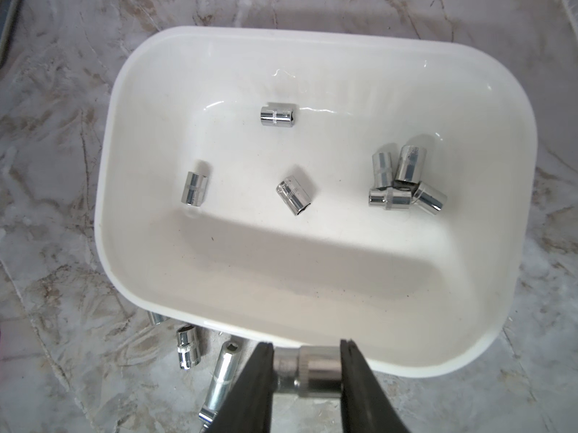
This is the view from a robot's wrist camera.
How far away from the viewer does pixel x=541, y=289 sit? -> The camera is 165mm from pixel x=541, y=289.
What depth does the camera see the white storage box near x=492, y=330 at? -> The depth is 116mm.
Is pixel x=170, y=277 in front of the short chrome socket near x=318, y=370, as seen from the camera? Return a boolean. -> false
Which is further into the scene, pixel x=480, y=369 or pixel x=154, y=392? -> That would be pixel x=154, y=392.
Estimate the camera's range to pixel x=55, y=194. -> The depth is 263mm.
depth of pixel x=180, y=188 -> Pixel x=180, y=188 sits about 227mm away.
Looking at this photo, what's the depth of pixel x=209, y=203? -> Roughly 221mm.
